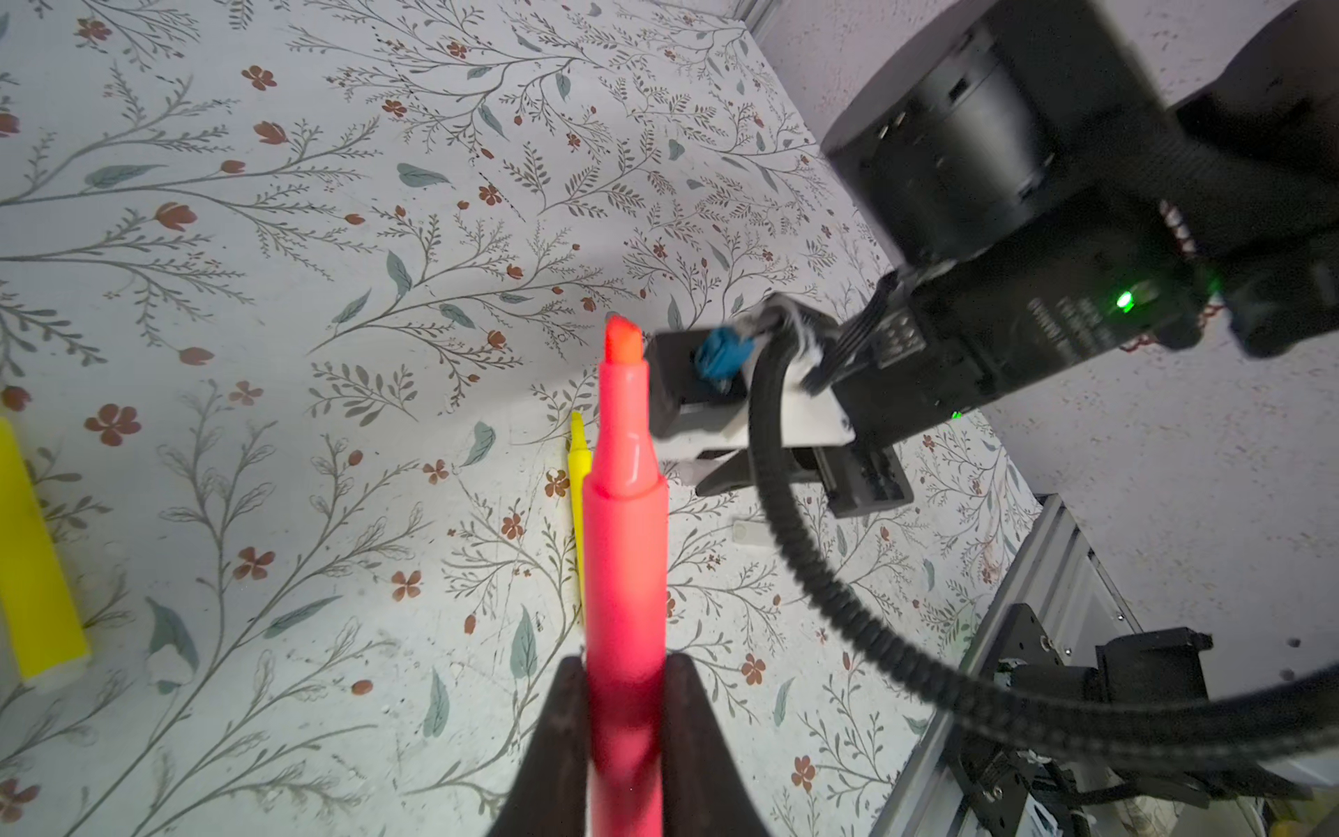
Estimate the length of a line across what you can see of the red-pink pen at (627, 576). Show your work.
Physical size ~ 1.4 cm
Opposite edges: (584, 576), (667, 576)
Apparent size = 667 - 584 = 83 px
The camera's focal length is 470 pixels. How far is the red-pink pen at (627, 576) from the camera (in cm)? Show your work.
Distance from the camera = focal length * physical size / apparent size = 470 * 1.4 / 83 = 7.9 cm
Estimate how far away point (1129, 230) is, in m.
0.142
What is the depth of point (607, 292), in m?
0.356
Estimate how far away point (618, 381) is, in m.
0.075
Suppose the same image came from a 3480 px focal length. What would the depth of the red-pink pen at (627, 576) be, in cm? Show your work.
Distance from the camera = focal length * physical size / apparent size = 3480 * 1.4 / 83 = 58.7 cm
